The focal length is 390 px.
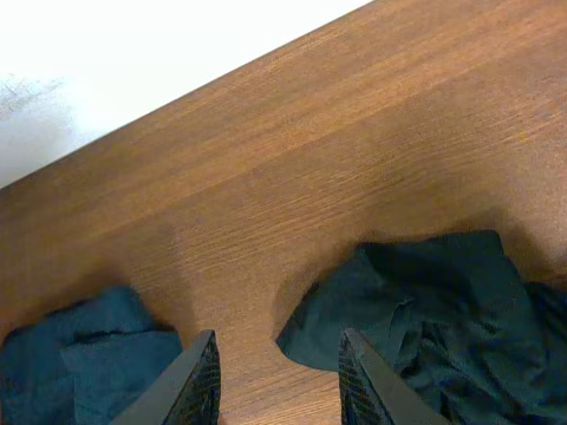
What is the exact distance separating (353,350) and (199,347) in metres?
0.033

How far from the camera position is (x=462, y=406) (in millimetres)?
343

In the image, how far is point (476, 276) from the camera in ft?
1.207

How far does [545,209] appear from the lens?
0.386 metres

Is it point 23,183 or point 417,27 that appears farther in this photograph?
point 23,183

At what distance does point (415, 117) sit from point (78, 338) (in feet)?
1.528

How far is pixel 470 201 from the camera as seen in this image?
0.407 meters

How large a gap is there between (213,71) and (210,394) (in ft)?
1.643

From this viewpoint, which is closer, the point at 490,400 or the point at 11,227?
the point at 490,400

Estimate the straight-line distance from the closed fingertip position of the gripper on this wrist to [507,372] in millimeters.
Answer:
322

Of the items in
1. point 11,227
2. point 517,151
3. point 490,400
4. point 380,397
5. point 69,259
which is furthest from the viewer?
point 11,227

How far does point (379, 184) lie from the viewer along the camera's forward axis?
0.438m

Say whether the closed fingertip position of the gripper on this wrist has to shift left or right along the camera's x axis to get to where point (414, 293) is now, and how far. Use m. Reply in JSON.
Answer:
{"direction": "right", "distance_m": 0.127}

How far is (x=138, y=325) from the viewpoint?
425mm

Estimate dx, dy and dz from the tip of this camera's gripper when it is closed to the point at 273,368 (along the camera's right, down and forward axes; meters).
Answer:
(-0.010, 0.141, 0.333)

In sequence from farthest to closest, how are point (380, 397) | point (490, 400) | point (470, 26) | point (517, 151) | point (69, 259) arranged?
1. point (69, 259)
2. point (470, 26)
3. point (517, 151)
4. point (490, 400)
5. point (380, 397)

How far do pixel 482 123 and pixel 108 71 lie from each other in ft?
1.442

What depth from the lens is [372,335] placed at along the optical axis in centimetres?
36.6

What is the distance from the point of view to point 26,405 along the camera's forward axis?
0.454m

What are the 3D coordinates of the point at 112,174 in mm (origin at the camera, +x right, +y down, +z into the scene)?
(-246, -55, 549)

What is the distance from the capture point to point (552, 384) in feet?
1.051

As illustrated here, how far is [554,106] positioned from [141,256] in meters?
0.516

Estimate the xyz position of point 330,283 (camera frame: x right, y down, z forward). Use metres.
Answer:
(0.049, 0.075, 0.403)

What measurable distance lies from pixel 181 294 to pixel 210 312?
0.047 meters

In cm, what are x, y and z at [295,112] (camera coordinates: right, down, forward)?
(1.6, -12.6, 48.7)

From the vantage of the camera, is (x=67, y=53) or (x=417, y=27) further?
(x=417, y=27)

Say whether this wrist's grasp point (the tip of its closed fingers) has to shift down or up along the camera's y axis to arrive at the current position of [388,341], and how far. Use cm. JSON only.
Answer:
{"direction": "down", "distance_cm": 8.9}
